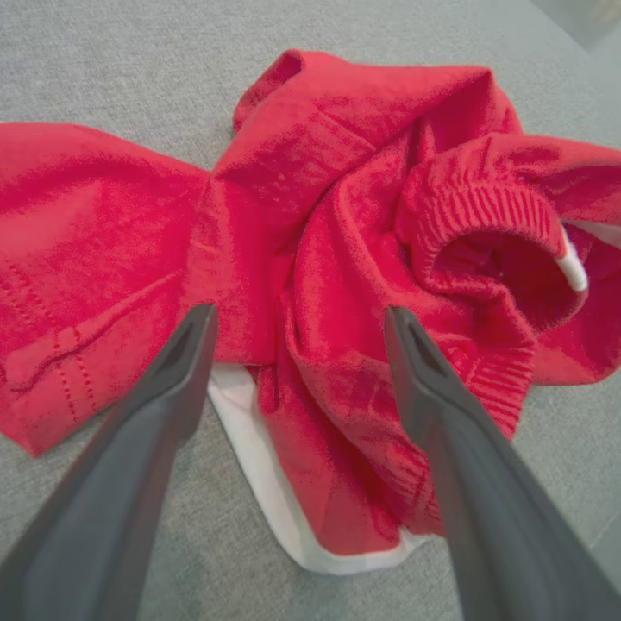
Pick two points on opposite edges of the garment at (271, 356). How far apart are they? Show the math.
Physical size ≈ 13.4 cm
Edge pixels: (228, 149), (315, 569)
Size in the image = √((315 − 228)² + (569 − 149)²) = 429 px
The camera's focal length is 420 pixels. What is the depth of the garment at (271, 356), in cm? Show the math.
Distance = focal length × physical size / size in the image = 420 × 13.4 / 429 = 13.1 cm
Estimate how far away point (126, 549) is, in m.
0.060
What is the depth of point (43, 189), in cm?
13.7
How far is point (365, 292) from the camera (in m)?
0.117
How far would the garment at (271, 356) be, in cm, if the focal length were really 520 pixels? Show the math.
Distance = focal length × physical size / size in the image = 520 × 13.4 / 429 = 16.2 cm
